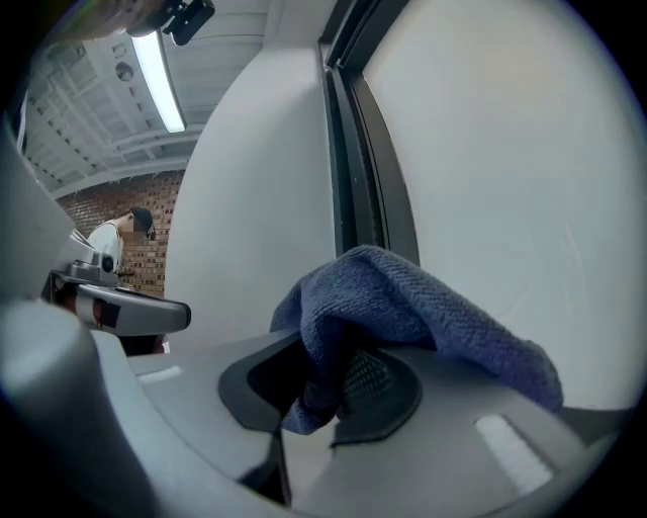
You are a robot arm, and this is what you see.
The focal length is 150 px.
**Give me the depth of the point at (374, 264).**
7.5 centimeters

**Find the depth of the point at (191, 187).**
20.1 centimeters

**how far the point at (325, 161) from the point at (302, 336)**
31.2 centimeters

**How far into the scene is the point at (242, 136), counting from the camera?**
24.1 centimeters

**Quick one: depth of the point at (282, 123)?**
27.2 centimeters

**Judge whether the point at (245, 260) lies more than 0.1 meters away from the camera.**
yes

